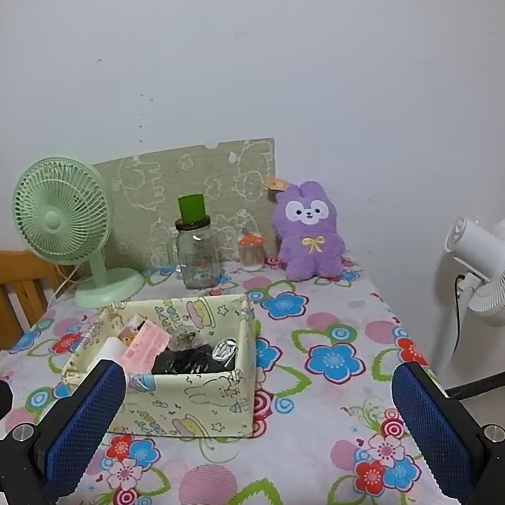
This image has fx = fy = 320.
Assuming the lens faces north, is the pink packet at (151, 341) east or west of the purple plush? west
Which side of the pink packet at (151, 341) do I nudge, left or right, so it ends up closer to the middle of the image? left
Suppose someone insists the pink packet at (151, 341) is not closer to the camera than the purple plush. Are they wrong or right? wrong
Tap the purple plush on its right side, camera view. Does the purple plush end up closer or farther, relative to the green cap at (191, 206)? closer
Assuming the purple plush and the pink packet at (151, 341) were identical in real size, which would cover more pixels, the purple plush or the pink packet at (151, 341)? the pink packet
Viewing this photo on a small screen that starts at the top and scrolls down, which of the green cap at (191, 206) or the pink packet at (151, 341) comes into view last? the pink packet
